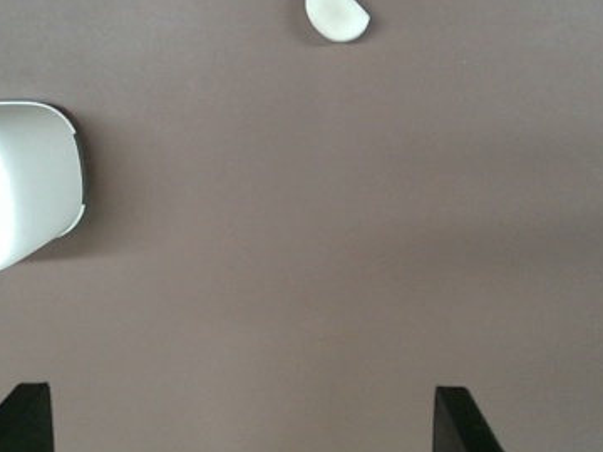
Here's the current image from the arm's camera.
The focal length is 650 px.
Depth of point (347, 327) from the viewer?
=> Measured from the camera, point (347, 327) is 675 mm away.
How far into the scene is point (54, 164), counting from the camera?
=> Point (54, 164) sits 561 mm from the camera.
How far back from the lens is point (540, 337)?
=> In this image, the depth of point (540, 337) is roughly 676 mm.
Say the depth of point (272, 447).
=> The scene depth at point (272, 447) is 707 mm.
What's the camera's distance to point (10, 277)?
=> Point (10, 277) has a depth from the camera of 665 mm.
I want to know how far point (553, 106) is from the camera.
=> Along the camera's viewing axis, point (553, 106) is 622 mm out.
